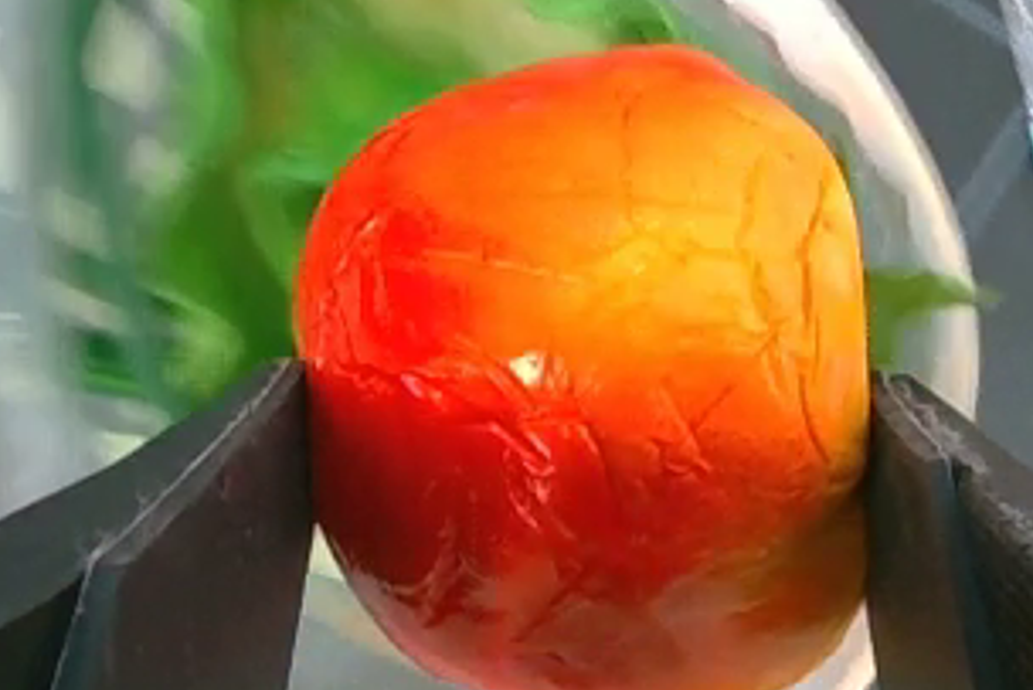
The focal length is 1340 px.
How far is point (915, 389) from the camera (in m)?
0.145
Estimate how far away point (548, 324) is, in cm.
12.1
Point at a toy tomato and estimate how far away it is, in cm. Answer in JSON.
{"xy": [586, 324], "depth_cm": 12.1}
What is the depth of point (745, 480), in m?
0.124
